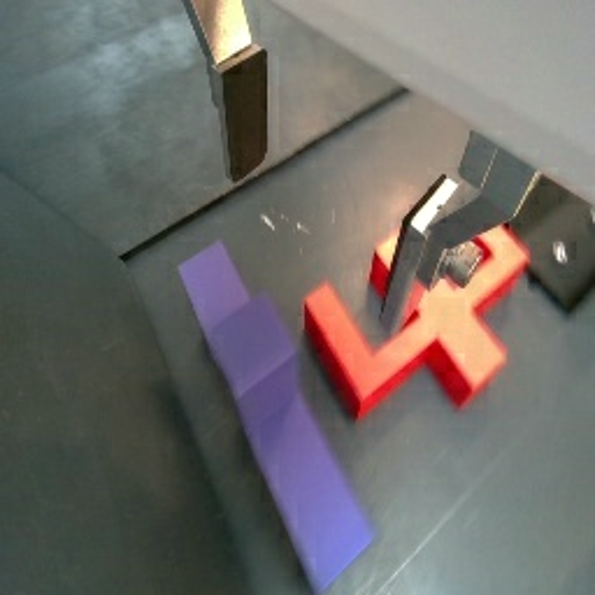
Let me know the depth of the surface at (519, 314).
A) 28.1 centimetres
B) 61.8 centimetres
A)
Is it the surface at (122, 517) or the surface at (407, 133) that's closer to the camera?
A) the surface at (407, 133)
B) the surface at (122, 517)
B)
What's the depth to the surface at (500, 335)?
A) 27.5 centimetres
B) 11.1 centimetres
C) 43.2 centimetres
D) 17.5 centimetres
A)
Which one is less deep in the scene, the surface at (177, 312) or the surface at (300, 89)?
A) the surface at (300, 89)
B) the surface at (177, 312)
B)
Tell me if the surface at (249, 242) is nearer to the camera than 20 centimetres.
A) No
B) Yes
A)
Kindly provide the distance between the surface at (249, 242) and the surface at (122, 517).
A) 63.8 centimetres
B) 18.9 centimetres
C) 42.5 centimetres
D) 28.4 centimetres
B)
